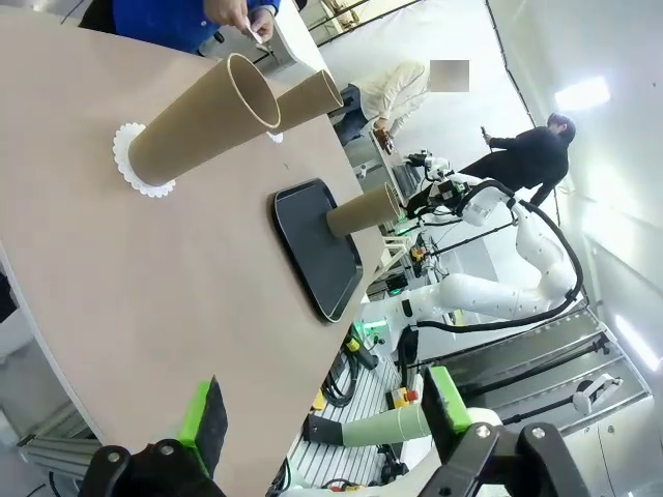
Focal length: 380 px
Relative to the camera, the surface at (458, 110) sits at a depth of 3.15m.
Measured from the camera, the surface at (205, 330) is 0.39m away.
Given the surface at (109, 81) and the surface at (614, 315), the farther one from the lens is the surface at (614, 315).
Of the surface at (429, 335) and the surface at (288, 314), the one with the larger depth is the surface at (429, 335).
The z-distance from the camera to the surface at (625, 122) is 2.12m.
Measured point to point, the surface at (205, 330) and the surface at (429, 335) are 3.15m apart.
